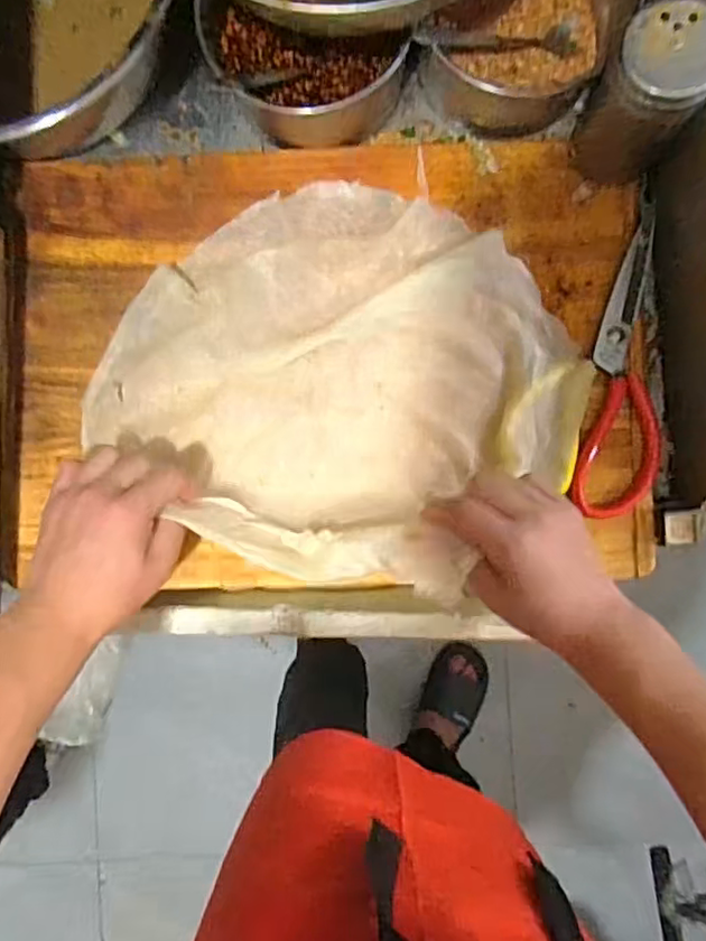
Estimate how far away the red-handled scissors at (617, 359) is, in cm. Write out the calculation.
Edge pixels: (650, 203), (596, 519)
Actual span across the view: about 23.9 cm
Span in the image = sqrt((650 - 596)^2 + (519 - 203)^2) = 321 px
Focal length: about 680 px
Distance from the camera = focal length * actual span / span in the image = 680 * 23.9 / 321 = 50.6 cm
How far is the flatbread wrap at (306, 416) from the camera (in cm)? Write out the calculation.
Edge pixels: (146, 282), (558, 488)
Actual span across the view: about 33.3 cm
Span in the image = sqrt((558 - 146)^2 + (488 - 282)^2) = 461 px
Distance from the camera = focal length * actual span / span in the image = 680 * 33.3 / 461 = 49.1 cm
